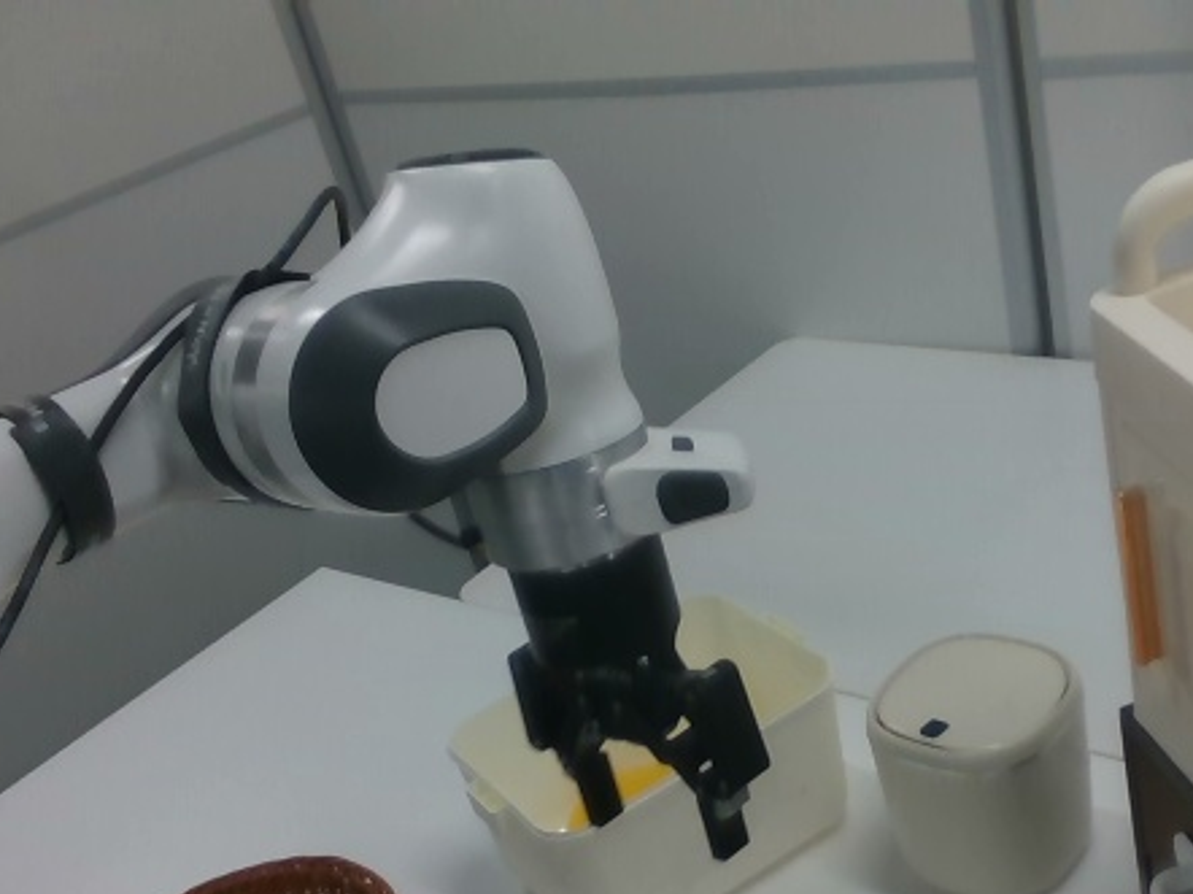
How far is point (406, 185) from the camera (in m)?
0.67
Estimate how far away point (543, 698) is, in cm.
84.9
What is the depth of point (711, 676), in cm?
75.7
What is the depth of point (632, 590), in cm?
75.5
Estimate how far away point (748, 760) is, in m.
0.78
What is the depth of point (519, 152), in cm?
68.5
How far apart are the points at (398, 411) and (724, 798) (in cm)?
25.5
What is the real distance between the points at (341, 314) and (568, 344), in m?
0.10
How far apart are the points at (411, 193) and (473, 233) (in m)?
0.03
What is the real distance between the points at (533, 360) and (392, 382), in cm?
7.1
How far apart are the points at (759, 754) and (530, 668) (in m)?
0.14
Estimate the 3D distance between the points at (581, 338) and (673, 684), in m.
0.17
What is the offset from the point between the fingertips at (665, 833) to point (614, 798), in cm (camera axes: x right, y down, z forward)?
-2.9, -1.5, 3.0
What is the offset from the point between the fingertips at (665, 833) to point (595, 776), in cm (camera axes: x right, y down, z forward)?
-3.8, -2.8, 1.8
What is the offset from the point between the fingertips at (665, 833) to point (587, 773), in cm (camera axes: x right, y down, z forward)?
-4.1, -2.9, 1.4
